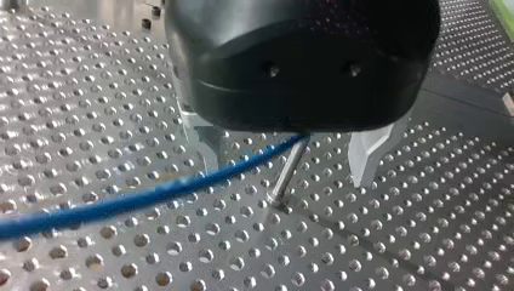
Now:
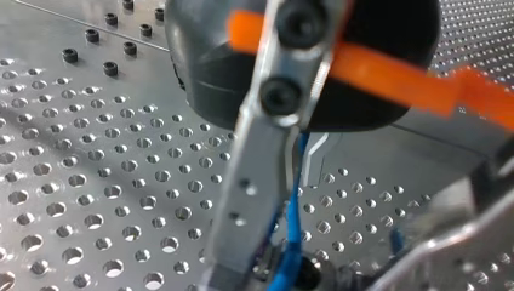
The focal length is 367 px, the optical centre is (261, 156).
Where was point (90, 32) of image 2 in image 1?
[154, 9]
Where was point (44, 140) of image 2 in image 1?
[147, 74]
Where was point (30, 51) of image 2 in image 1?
[118, 21]
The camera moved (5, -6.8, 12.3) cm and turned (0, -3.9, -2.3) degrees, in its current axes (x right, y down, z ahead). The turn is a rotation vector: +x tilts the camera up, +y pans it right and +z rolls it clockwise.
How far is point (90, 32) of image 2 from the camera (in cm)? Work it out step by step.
Same point in image 1: (154, 9)
Lens distortion: small
With the camera's turn undone = (154, 9) rotated by (0, 3.9, 2.3) degrees = (186, 8)
Disparity in x = 186 - 90 = 96 px
Pixels from centre = 186 - 261 = -75 px
Depth = (focal length * move right - pixels from centre * move ahead) / disparity = (367 * 5 - (-75) * 12.3) / 96 = (1835 - (-922.5)) / 96 = 2757.5 / 96 = 28.7 cm
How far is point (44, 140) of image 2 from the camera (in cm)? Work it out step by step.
Same point in image 1: (147, 74)
Lens distortion: small
With the camera's turn undone = (147, 74) rotated by (0, 3.9, 2.3) degrees = (177, 72)
Disparity in x = 177 - 44 = 133 px
Pixels from centre = 177 - 261 = -84 px
Depth = (focal length * move right - pixels from centre * move ahead) / disparity = (367 * 5 - (-84) * 12.3) / 133 = (1835 - (-1033.2)) / 133 = 2868.2 / 133 = 21.6 cm
